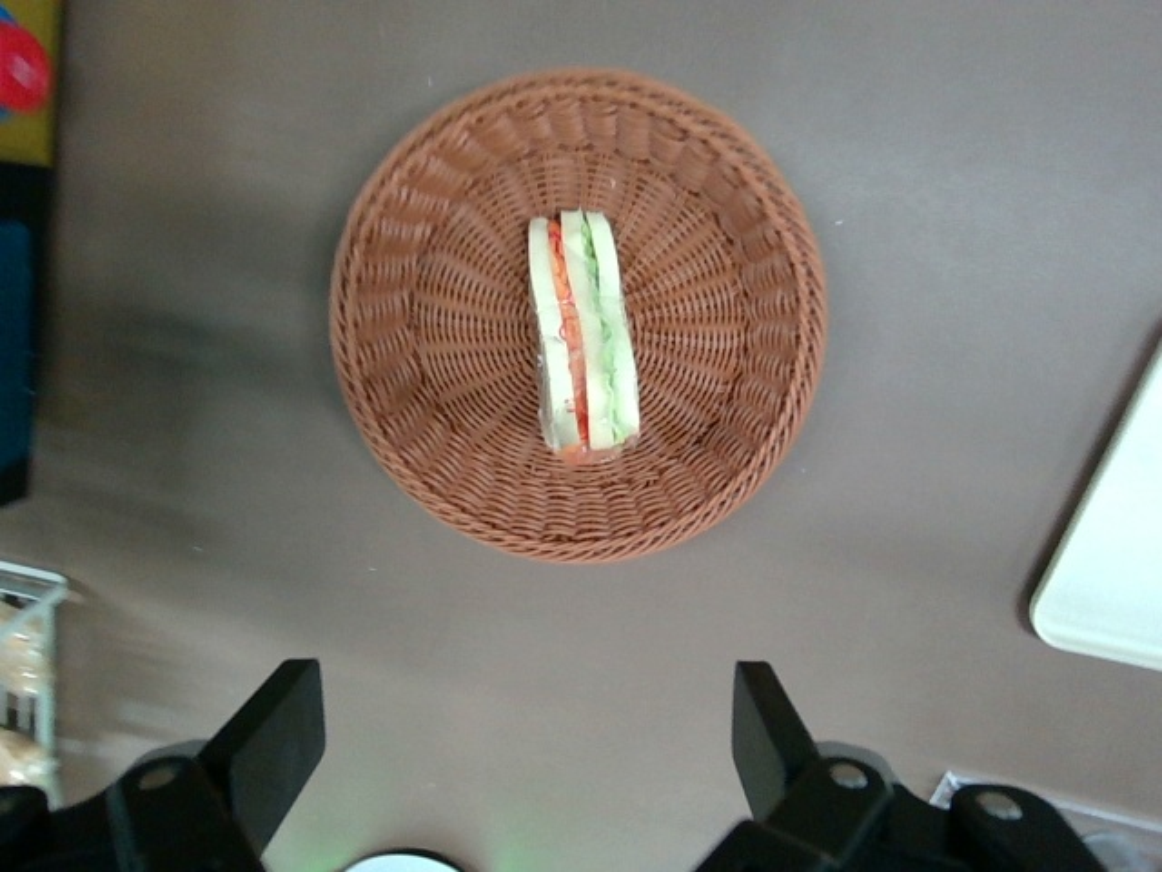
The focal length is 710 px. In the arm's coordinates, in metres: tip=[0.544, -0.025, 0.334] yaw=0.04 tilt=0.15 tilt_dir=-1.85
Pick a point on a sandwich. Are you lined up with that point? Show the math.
Sandwich: pixel (590, 418)
Where the gripper would land: (579, 420)
Offset right in the image ~ 0.006 m
Offset up in the image ~ 0.001 m
Image right, in the arm's axes = (cos(yaw), sin(yaw)) = (cos(0.04), sin(0.04)) = (0.999, 0.040)
Image up, in the arm's axes = (-sin(yaw), cos(yaw)) = (-0.040, 0.999)
Move = offset right * image right + offset up * image up = 0.006 * (0.999, 0.040) + 0.001 * (-0.040, 0.999) = (0.006, 0.001) m
Target = tip + move = (0.544, -0.025) + (0.006, 0.001) = (0.550, -0.024) m
Distance to move = sqrt(0.006**2 + 0.001**2) = 0.006 m
Lined up (within 0.02 m)? 0.006 < 0.02, so yes
